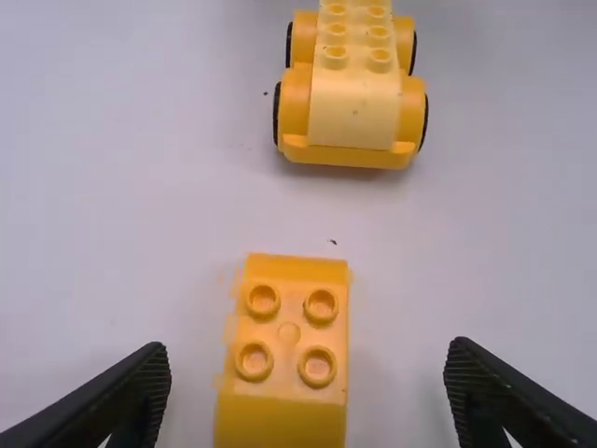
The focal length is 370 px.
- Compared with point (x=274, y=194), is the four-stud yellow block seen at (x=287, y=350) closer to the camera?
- Yes
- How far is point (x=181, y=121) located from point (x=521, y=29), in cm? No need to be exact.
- About 22 cm
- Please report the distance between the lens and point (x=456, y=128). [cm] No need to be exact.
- About 18 cm
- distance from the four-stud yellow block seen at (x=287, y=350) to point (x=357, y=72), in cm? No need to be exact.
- About 10 cm
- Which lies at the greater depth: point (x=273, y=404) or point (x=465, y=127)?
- Point (x=465, y=127)
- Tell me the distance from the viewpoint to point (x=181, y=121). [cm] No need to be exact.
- About 17 cm
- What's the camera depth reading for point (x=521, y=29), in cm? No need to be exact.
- About 23 cm
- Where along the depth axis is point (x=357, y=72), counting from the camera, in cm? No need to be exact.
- About 13 cm
